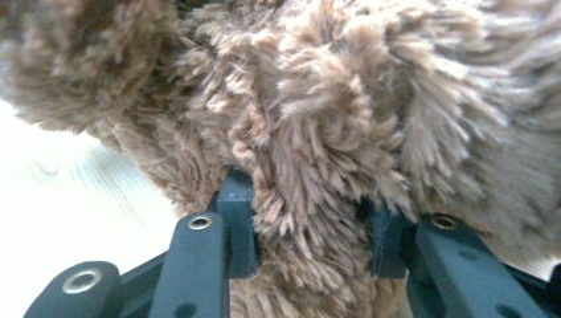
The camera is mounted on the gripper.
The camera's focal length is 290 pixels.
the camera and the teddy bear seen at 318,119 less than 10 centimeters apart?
Yes
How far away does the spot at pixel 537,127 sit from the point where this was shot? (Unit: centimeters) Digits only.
6.4
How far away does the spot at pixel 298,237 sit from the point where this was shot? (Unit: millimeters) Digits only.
80
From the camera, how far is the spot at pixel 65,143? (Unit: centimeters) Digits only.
25.0
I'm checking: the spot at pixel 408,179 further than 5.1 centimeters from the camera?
Yes
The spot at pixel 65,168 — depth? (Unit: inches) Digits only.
8.8
